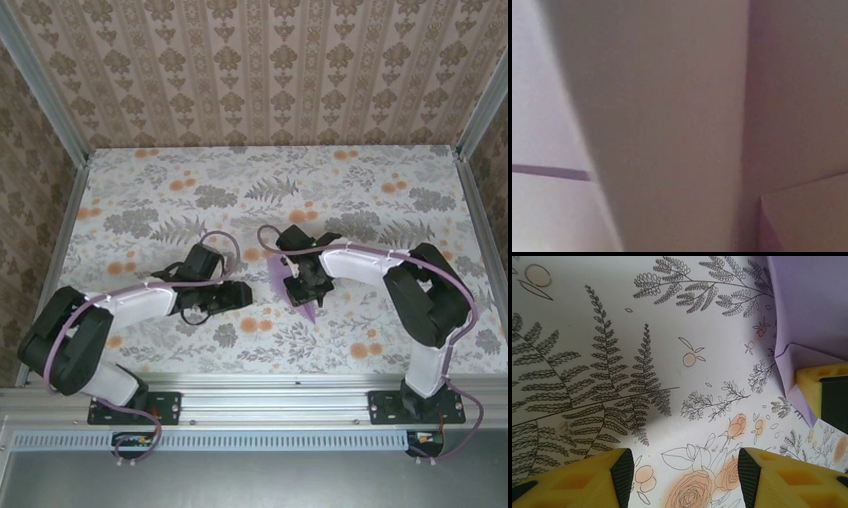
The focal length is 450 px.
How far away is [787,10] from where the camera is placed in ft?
0.228

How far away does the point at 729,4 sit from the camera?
7.0 centimetres

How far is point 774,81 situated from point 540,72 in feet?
0.131

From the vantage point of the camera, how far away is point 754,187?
0.077 metres

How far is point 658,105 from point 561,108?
20 millimetres

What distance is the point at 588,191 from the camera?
8.4 cm

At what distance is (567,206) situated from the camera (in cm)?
8.6

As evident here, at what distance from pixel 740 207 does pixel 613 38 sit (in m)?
0.035

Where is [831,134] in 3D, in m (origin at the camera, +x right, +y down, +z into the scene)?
(0.025, 0.001, 0.073)

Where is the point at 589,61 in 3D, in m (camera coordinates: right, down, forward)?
(-0.014, -0.010, 0.072)

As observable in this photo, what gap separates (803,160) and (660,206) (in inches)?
1.00

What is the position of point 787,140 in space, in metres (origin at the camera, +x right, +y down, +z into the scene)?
(0.018, 0.003, 0.074)

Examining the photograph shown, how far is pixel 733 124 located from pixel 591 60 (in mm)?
24

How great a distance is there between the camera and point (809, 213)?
0.077 metres

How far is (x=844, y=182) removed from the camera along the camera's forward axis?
74mm

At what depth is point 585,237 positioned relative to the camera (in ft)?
0.287

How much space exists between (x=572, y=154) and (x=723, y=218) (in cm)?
3.0

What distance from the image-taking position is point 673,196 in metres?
0.073
